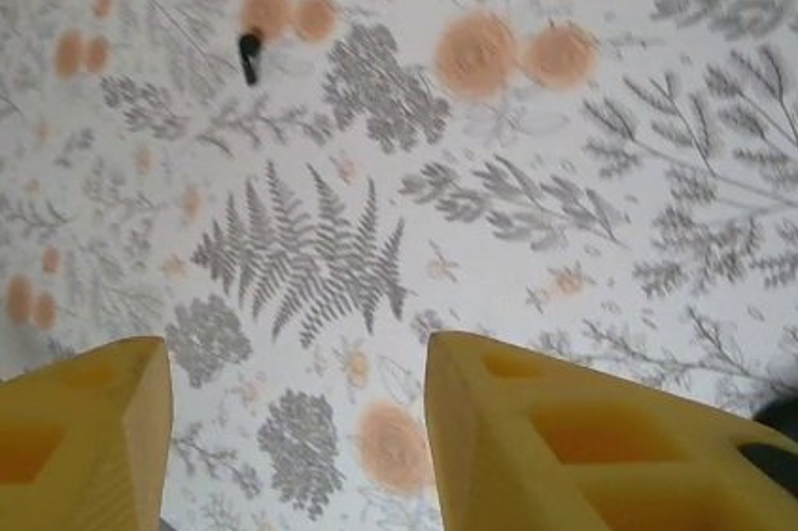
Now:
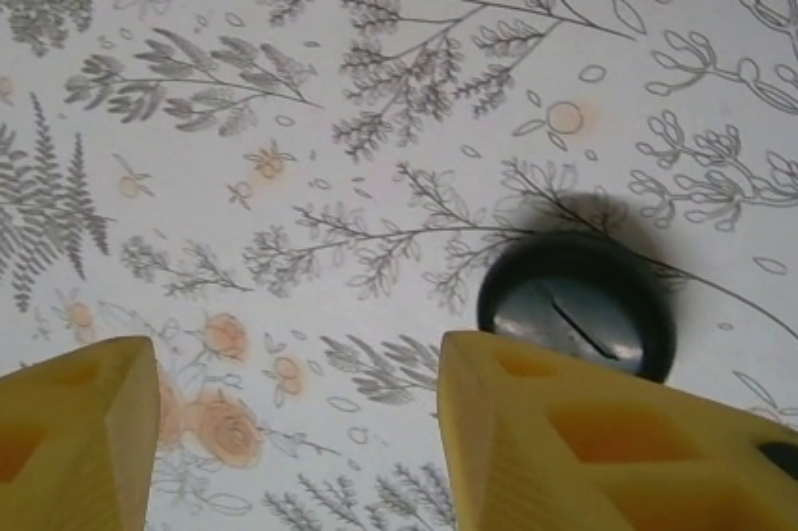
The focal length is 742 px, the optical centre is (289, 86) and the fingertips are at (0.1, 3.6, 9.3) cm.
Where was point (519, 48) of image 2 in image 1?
out of view
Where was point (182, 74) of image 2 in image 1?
[510, 195]
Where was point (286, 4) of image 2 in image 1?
[616, 164]
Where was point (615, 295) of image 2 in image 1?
out of view
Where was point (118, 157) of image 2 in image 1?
[433, 245]
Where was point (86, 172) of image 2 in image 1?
[399, 250]
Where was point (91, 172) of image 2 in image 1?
[405, 251]
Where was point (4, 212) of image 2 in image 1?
[314, 264]
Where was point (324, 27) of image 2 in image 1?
[645, 189]
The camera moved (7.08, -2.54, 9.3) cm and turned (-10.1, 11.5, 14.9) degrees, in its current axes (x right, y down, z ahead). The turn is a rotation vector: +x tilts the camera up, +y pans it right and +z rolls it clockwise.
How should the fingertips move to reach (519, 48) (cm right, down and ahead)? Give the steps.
In image 1: out of view, so can't triangulate
Depth ~ 20.0 cm
Right of the camera = (x - centre x) * depth / focal length = (519 - 289) * 20.0 / 742 = 6.2 cm
Down from the camera = (y - centre y) * depth / focal length = (48 - 86) * 20.0 / 742 = -1.0 cm
Offset = (right, down, depth) - fingertips = (6.2, -1.0, 20.0) - (0.1, 3.6, 9.3) = (6.1, -4.6, 10.7) cm
Between the fingers? no
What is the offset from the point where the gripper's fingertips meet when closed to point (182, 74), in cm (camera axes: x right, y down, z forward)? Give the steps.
In image 1: (510, 195)
Lens distortion: small
With the camera's turn undone = (510, 195) rotated by (10.1, -11.5, -14.9) degrees = (359, 24)
Shift in x = 359 - 182 = 177 px
Pixels from centre = 359 - 289 = 70 px
Depth = (focal length * move right - pixels from centre * move ahead) / shift = (742 * 7.08 - 70 * 9.3) / 177 = (5253.36 - 651) / 177 = 4602.36 / 177 = 26.0 cm
Right of the camera = (x - centre x) * depth / focal length = (182 - 289) * 26.0 / 742 = -3.7 cm
Down from the camera = (y - centre y) * depth / focal length = (74 - 86) * 26.0 / 742 = -0.4 cm
Offset = (right, down, depth) - fingertips = (-3.7, -0.4, 26.0) - (0.1, 3.6, 9.3) = (-3.8, -4.0, 16.7) cm
Between the fingers? no
